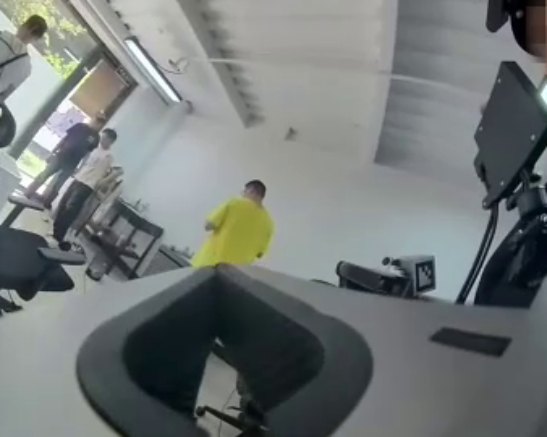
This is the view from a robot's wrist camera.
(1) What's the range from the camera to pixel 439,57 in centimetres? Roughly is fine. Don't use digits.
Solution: two hundred ten centimetres
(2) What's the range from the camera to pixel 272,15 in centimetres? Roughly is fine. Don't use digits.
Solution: two hundred thirty centimetres
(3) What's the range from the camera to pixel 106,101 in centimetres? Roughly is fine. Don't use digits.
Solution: four hundred thirty-three centimetres
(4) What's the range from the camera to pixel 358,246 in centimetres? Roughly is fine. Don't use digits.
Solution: four hundred fourteen centimetres
